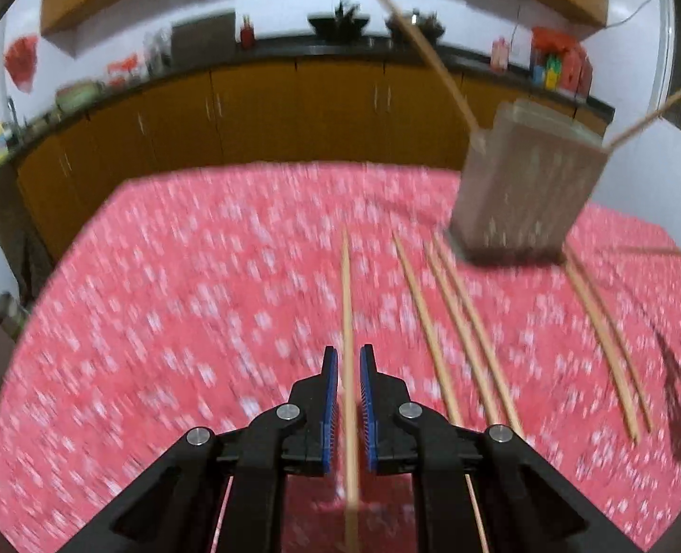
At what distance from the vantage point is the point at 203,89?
3.310 ft

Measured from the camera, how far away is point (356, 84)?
1087 millimetres

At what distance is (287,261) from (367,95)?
3.942 feet

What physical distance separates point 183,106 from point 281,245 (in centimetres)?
128.8

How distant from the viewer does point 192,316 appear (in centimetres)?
20.2

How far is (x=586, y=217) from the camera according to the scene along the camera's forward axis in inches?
13.80

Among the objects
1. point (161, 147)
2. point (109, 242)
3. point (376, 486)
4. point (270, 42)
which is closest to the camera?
point (376, 486)

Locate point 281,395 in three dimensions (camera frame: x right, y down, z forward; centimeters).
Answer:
(-3.6, 7.2, 16.6)

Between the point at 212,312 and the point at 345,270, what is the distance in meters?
0.112

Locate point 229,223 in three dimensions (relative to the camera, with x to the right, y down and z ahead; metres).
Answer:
(-0.115, -0.055, 0.284)

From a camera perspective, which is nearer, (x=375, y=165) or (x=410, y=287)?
(x=410, y=287)

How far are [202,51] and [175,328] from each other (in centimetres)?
185.3

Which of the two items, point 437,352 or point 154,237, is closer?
point 437,352

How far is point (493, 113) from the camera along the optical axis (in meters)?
1.179

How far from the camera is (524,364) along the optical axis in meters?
0.179

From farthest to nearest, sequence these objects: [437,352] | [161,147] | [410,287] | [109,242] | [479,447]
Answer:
1. [161,147]
2. [109,242]
3. [410,287]
4. [437,352]
5. [479,447]

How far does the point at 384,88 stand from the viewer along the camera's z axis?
3.626 feet

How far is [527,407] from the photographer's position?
6.13 inches

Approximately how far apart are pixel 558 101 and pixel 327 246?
5.779 ft

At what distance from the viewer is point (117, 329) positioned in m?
0.187

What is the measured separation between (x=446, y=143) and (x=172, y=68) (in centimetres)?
152.8

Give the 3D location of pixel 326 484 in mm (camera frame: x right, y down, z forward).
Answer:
(-9, 112, 129)

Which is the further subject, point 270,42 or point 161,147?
point 270,42
